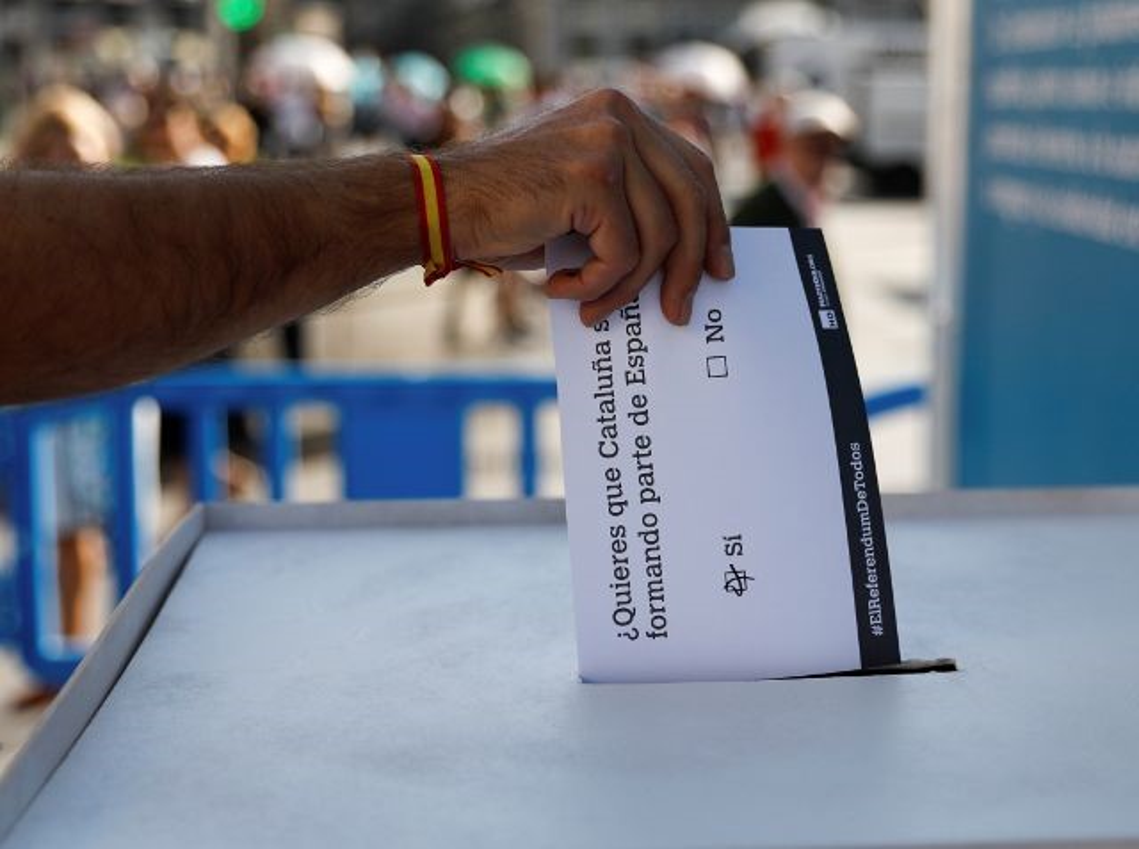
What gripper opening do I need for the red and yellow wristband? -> 1.3 cm
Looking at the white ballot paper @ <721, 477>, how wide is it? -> 13.8 cm
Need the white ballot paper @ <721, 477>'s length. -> 20.1 cm
